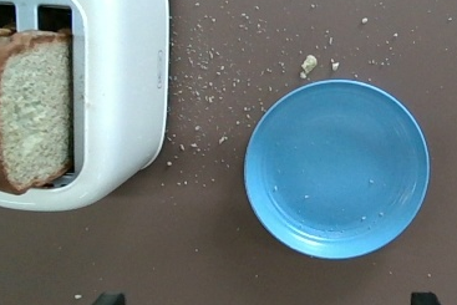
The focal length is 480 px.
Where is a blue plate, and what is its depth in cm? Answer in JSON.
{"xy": [336, 166], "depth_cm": 53.2}
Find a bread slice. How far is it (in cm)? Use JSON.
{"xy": [20, 85], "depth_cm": 30.8}
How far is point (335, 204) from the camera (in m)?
0.54
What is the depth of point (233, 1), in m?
0.50
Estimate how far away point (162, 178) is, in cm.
53.5
